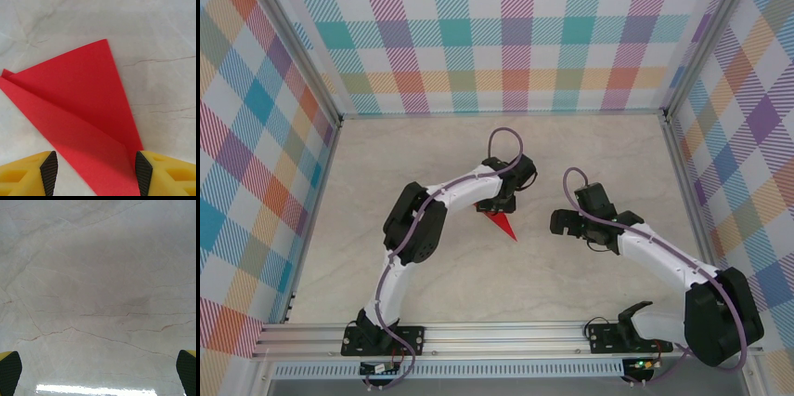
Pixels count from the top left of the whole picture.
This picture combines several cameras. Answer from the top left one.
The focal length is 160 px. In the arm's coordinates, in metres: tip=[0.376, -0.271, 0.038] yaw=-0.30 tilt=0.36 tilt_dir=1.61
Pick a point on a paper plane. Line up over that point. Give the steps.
Paper plane: at (84, 110)
Spot straight below the gripper: (98, 147)
Gap right in the image: about -0.009 m
Gap up in the image: about 0.025 m
Image right, in the arm's axes = (cos(yaw), sin(yaw)) = (cos(-0.30), sin(-0.30)) = (0.955, -0.296)
Image up, in the arm's axes = (-sin(yaw), cos(yaw)) = (0.296, 0.955)
Move = gap right * image right + gap up * image up = -0.009 * (0.955, -0.296) + 0.025 * (0.296, 0.955) = (-0.001, 0.027) m
Goal = tip + move = (0.376, -0.271) + (-0.001, 0.027) = (0.375, -0.244) m
Distance to move = sqrt((-0.001)^2 + 0.027^2) = 0.027 m
Lined up before moving (within 0.02 m)? 0.027 >= 0.02, so no
